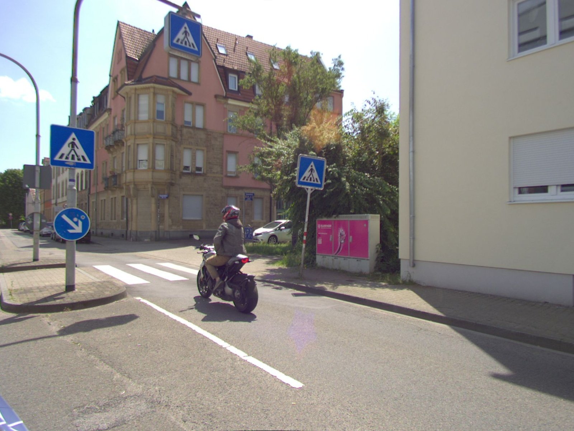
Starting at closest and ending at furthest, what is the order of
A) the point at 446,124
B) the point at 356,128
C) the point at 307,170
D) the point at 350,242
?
the point at 446,124
the point at 307,170
the point at 350,242
the point at 356,128

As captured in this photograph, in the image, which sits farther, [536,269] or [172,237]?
[172,237]

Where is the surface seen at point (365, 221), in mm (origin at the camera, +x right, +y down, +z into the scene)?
(2131, 151, 9870)

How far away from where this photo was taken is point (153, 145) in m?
24.6

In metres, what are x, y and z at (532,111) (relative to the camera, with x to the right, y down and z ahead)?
(4.59, -1.89, 6.92)

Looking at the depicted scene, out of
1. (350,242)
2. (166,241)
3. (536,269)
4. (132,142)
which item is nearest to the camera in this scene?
(536,269)

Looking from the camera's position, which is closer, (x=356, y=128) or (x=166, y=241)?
(x=356, y=128)

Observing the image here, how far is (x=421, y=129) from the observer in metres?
8.55

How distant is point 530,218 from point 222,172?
76.4 feet

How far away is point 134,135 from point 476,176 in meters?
22.8

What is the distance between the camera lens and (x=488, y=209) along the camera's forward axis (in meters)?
7.47

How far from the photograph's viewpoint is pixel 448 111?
8.03 meters

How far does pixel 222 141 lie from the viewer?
27884 mm

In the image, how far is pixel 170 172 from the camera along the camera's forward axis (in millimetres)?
25302

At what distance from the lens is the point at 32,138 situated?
436 inches

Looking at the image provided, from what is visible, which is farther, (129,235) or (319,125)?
(129,235)

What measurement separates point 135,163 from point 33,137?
44.8 feet

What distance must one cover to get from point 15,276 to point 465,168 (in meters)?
9.75

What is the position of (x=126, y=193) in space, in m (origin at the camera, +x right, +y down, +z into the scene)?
(-11.85, -1.62, 25.93)

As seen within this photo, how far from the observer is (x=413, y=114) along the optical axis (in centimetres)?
869

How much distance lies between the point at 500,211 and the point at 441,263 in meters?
1.63

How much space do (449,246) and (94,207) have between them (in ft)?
110

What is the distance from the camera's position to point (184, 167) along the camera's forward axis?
25.9 meters
